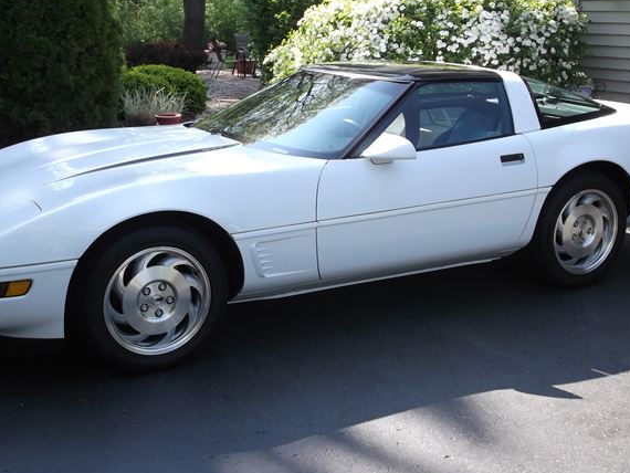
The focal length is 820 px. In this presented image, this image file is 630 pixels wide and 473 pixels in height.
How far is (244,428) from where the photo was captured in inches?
135

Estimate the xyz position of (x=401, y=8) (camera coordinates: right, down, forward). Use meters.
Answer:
(0.93, -2.45, 8.79)

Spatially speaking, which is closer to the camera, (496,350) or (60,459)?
(60,459)

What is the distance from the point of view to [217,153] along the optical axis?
4.28 m

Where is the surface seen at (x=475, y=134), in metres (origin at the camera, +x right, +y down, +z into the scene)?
(0.92, -0.59, 4.72)

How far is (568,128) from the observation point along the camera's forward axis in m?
5.03

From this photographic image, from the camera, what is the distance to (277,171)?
409 centimetres

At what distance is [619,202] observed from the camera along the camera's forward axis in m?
5.19

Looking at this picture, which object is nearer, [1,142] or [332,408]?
[332,408]

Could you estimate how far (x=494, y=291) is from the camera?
5202 mm

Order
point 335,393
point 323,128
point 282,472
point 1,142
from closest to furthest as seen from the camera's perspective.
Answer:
point 282,472 < point 335,393 < point 323,128 < point 1,142

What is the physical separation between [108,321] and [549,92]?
3.22 metres

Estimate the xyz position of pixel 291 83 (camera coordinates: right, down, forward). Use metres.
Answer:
(-0.15, -0.98, 5.19)

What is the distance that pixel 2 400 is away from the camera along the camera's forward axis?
141 inches

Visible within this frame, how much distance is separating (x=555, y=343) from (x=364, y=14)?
17.8ft

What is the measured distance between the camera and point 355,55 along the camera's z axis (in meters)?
8.79

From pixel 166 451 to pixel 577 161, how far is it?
121 inches

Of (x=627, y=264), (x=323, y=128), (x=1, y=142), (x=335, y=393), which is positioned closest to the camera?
(x=335, y=393)

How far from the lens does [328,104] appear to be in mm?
4660

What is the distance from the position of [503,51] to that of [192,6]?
10595mm

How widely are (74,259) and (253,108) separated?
1877mm

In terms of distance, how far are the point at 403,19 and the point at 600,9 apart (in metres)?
2.88

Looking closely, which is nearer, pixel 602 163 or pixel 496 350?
pixel 496 350
